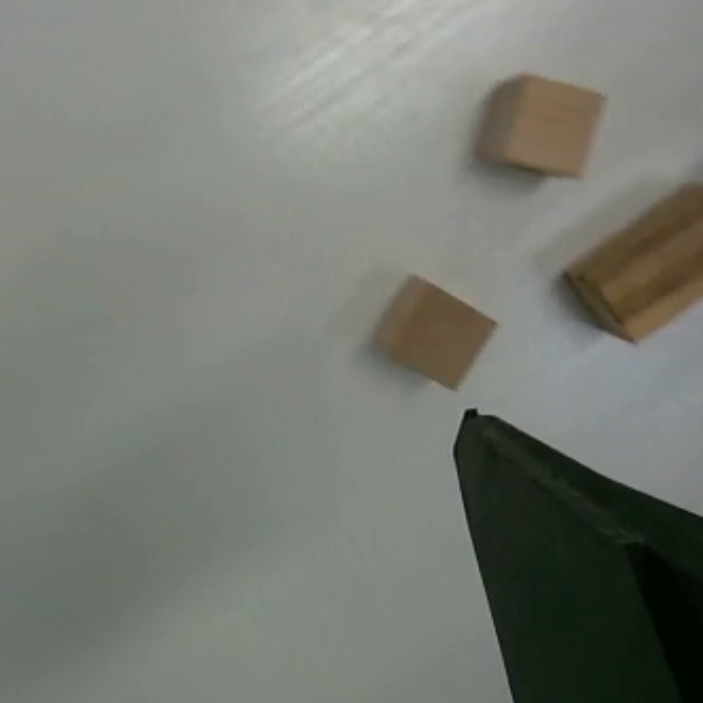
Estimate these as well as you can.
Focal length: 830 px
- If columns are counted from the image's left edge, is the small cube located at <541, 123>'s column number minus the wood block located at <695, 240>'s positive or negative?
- Negative.
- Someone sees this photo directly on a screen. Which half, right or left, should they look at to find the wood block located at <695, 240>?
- Right.
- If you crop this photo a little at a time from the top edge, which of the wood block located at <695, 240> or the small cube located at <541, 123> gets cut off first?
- The small cube.
